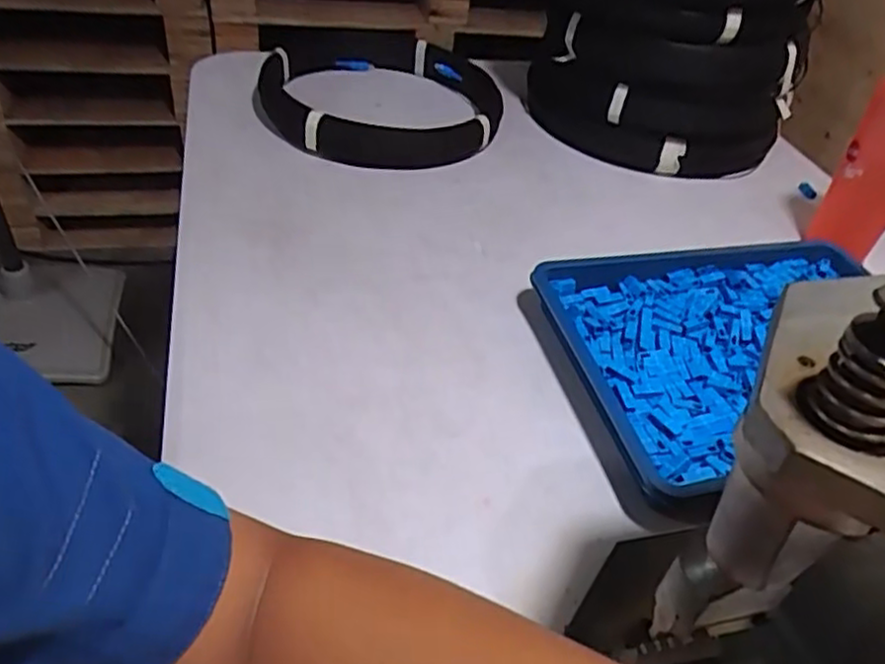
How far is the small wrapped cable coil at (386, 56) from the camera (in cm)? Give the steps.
Endpoints: (259, 102), (502, 102)
Actual size ~ 28.8 cm
Size in the image = 502 - 259 = 243 px
Focal length ~ 690 px
Depth = focal length * actual size / size in the image = 690 * 28.8 / 243 = 81.8 cm
